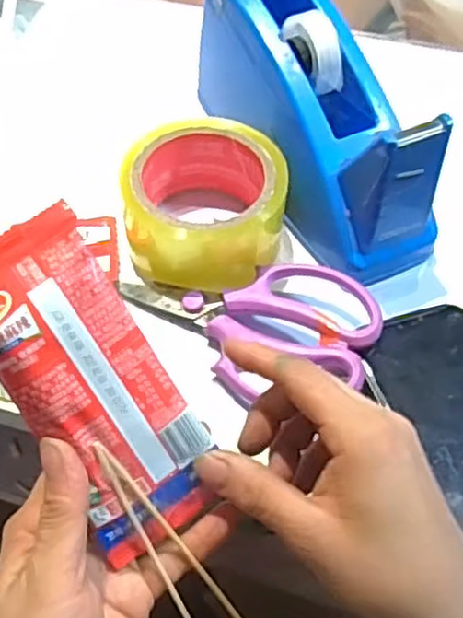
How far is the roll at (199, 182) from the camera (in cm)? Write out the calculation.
Endpoints: (203, 117), (204, 295)
Actual size ≈ 11.0 cm
Size in pixels = √((204 - 203)² + (295 - 117)²) = 178 px
Focal length ≈ 700 px
Distance = focal length × actual size / size in pixels = 700 × 11.0 / 178 = 43.3 cm
